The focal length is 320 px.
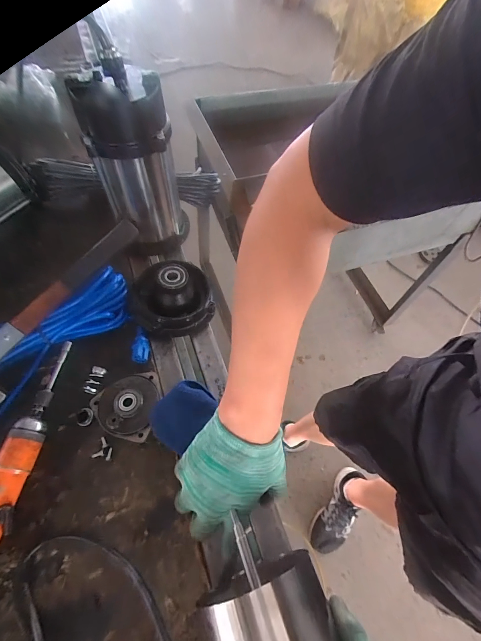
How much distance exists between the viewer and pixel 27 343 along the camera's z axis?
1.519 feet

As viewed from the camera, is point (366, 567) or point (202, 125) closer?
point (202, 125)

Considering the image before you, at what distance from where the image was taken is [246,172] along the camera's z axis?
1.195 m

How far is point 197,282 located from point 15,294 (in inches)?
12.85

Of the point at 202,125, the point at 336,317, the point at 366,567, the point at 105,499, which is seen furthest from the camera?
the point at 336,317

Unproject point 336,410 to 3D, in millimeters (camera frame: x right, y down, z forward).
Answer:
(208, 195, 687)

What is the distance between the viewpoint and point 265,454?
0.339 meters

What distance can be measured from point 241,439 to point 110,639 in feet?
0.845

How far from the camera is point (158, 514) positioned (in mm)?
389

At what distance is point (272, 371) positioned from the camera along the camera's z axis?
32.3 cm

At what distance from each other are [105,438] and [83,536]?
11.1 cm

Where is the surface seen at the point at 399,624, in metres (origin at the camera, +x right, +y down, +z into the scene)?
(0.500, 0.961, 0.998)

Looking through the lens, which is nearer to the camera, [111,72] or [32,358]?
[111,72]

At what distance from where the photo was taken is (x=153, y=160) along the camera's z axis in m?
0.455

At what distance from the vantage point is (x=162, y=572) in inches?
14.24

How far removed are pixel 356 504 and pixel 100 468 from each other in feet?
2.945

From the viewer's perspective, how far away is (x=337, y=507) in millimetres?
1035

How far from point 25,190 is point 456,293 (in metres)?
1.621

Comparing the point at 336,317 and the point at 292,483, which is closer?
the point at 292,483

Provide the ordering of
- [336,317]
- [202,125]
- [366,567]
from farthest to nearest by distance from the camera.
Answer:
[336,317], [366,567], [202,125]

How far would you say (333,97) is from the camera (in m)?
1.081

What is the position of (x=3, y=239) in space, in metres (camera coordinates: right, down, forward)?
(-0.416, -0.142, 0.554)

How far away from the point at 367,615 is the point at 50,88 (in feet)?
5.920
